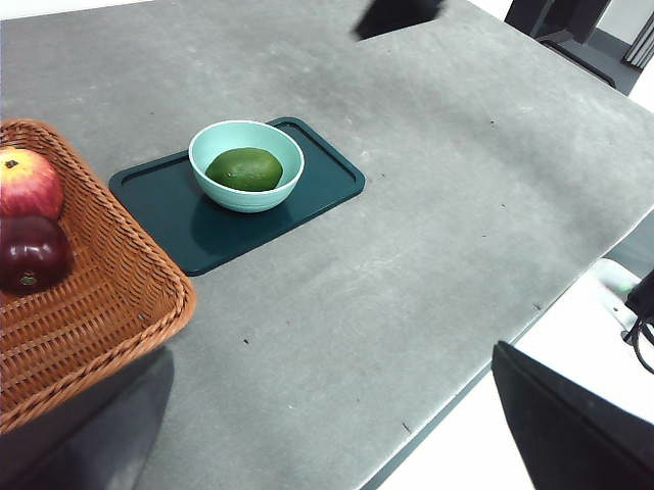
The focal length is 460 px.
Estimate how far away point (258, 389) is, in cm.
39.4
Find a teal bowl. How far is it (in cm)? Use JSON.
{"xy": [219, 189], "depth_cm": 47.3}
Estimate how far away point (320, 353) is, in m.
0.427
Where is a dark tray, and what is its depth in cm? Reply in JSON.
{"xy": [328, 175], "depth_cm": 58.6}
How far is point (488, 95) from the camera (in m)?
0.807
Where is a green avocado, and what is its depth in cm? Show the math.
Location: (246, 168)
Edge pixels: (211, 163), (281, 174)
Size in the image = sqrt((281 - 211)^2 + (174 - 163)^2) = 71 px
Actual size: about 7.6 cm
Depth = focal length * actual size / size in the image = 460 * 7.6 / 71 = 49.2 cm
